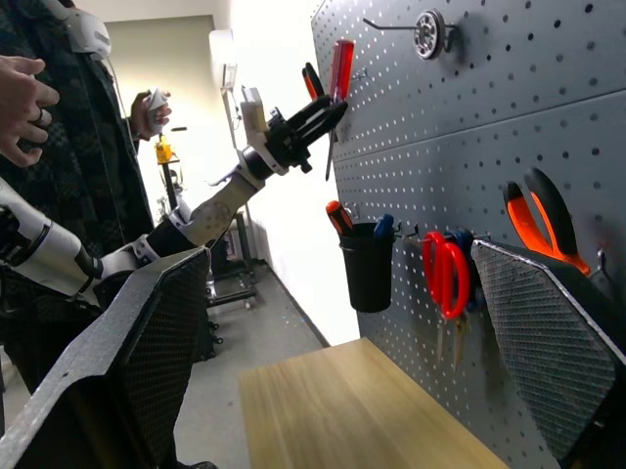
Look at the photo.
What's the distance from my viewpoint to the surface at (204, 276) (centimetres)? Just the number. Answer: 9.8
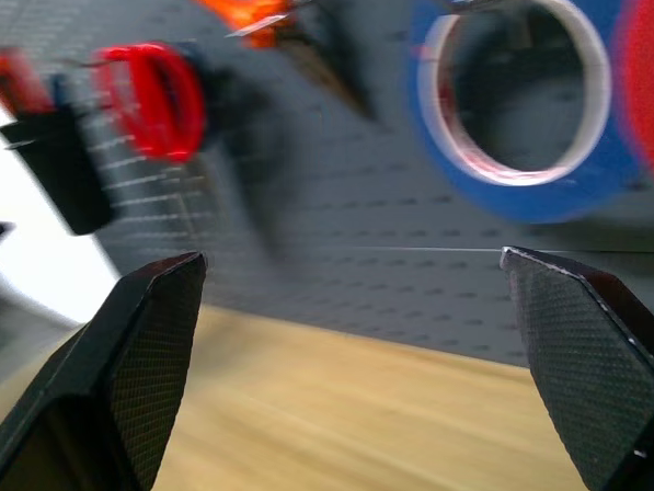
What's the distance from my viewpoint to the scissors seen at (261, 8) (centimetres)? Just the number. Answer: 21.9
